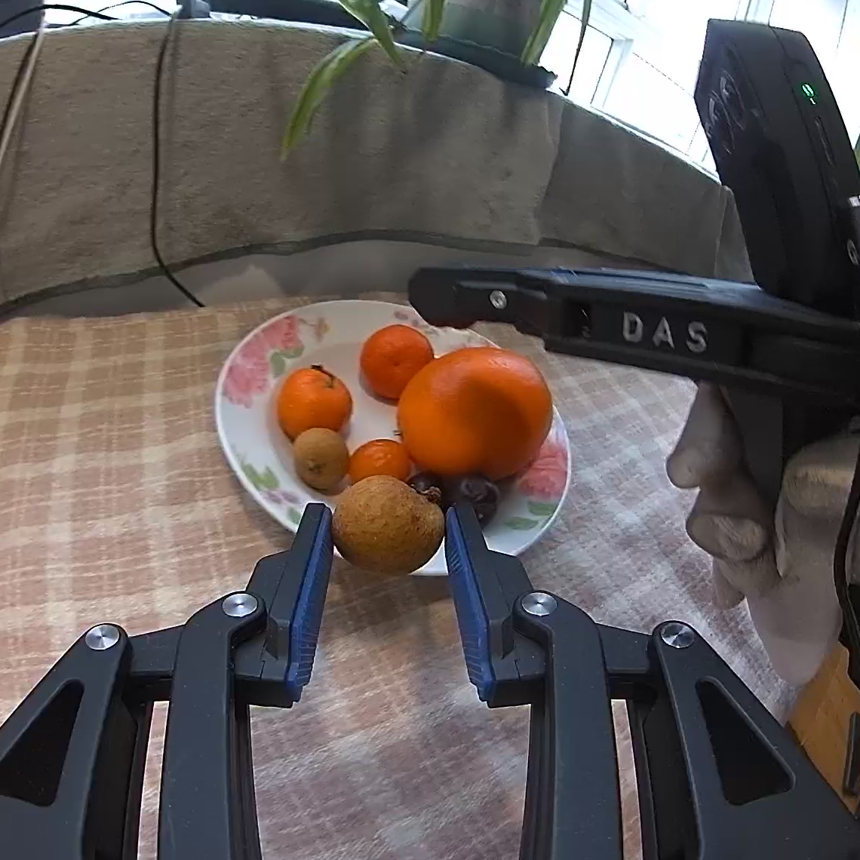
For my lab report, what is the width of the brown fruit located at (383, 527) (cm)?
roughly 2.8 centimeters
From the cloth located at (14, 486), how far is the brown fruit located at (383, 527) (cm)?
roughly 19.0 centimeters
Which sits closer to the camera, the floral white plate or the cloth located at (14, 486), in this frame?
the cloth
